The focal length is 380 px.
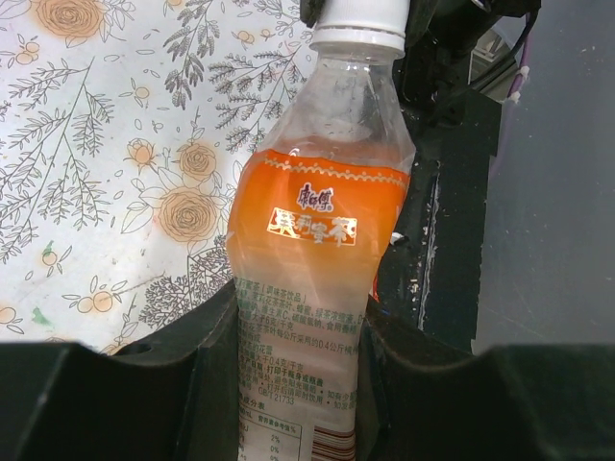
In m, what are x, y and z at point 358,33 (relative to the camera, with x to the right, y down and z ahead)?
(0.018, -0.060, 0.113)

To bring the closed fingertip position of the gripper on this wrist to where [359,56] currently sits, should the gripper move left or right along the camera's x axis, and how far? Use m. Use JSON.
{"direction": "right", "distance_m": 0.020}

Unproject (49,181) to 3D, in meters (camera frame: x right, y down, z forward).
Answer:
(-0.163, -0.034, 0.242)

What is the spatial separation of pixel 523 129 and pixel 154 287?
15.32 inches

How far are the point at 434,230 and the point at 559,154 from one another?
0.650 feet

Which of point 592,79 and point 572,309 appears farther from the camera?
point 592,79

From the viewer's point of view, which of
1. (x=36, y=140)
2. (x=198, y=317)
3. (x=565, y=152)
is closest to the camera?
(x=198, y=317)

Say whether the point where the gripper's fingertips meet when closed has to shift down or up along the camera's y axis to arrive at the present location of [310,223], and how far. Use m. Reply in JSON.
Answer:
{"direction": "up", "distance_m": 0.021}

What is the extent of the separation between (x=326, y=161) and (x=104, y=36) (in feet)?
0.866

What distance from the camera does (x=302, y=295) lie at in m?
0.096

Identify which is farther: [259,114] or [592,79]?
[592,79]

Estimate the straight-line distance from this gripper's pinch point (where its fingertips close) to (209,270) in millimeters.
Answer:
127

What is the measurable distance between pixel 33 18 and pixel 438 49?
340 mm

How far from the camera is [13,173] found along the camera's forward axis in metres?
0.237

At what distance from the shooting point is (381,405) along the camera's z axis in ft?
0.221

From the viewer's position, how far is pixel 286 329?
0.097 meters

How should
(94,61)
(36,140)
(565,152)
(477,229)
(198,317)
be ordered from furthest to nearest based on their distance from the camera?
(565,152), (477,229), (94,61), (36,140), (198,317)

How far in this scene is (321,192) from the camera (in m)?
0.097

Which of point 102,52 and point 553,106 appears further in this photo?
point 553,106

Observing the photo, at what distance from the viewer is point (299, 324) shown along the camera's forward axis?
96mm

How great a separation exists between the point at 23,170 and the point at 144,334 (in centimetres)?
13.1

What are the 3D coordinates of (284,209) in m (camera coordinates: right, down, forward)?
(-0.004, -0.006, 0.100)

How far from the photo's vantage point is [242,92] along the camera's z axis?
0.299 metres

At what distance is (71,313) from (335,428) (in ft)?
0.650

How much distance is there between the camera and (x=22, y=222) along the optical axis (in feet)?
0.762

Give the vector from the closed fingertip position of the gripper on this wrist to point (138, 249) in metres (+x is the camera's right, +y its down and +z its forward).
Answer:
(-0.106, -0.008, 0.100)

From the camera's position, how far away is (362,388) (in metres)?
0.086
